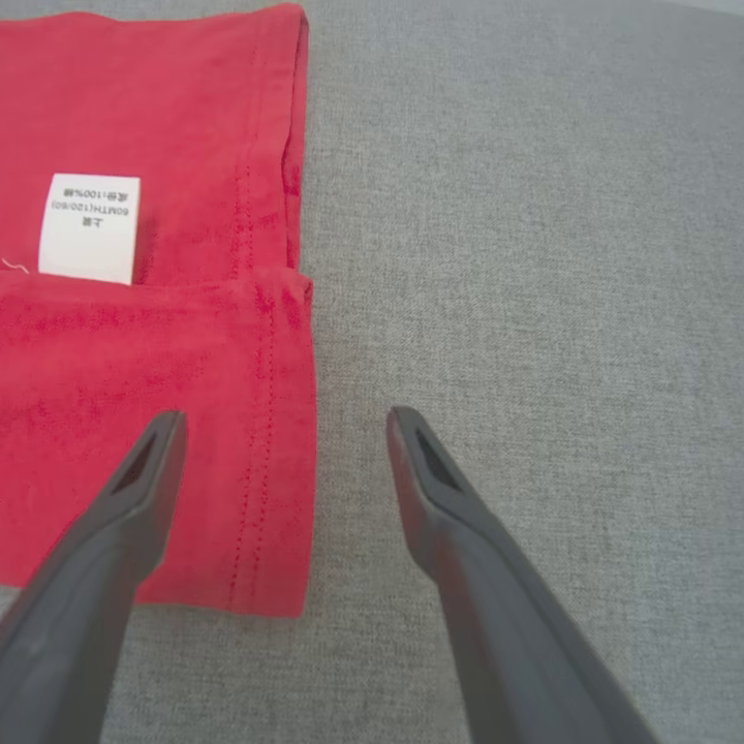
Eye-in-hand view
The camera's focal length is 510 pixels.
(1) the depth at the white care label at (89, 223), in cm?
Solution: Around 15.7 cm.
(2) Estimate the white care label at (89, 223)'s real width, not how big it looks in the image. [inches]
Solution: Close to 1.2 in.
